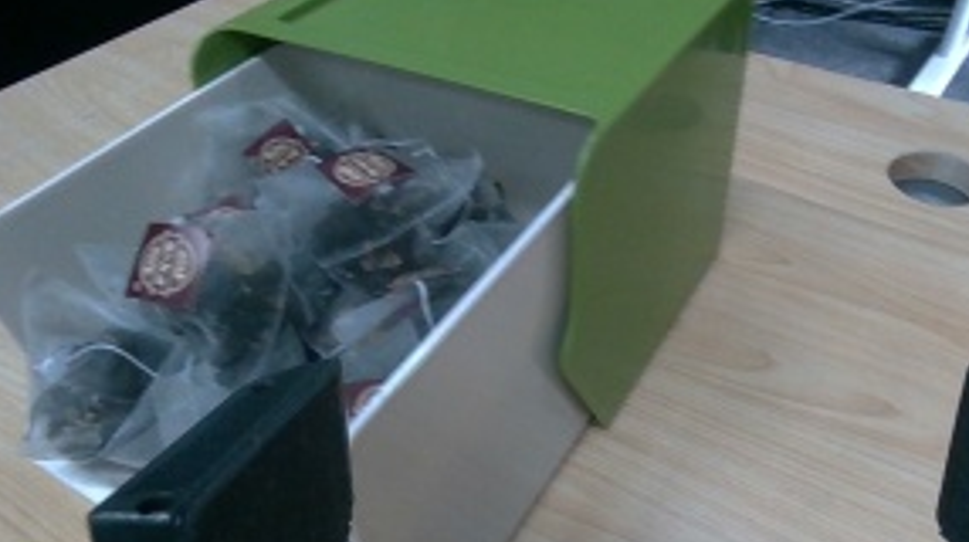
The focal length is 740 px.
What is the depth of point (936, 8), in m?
1.790
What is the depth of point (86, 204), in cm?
21.3
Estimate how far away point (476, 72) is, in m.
0.205
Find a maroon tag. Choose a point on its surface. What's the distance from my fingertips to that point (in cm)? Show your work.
Where the fingertips would meet: at (629, 411), depth ≈ 11.2 cm
Maroon tag: at (171, 259), depth ≈ 18.4 cm
Ahead = object depth - fingertip depth = 18.4 - 11.2 = 7.2 cm
Right of the fingertips ≈ -10.9 cm
Down from the fingertips ≈ -3.4 cm
Distance = sqrt(ahead^2 + right^2 + down^2) = sqrt(7.2^2 + (-10.9)^2 + (-3.4)^2) = 13.5 cm
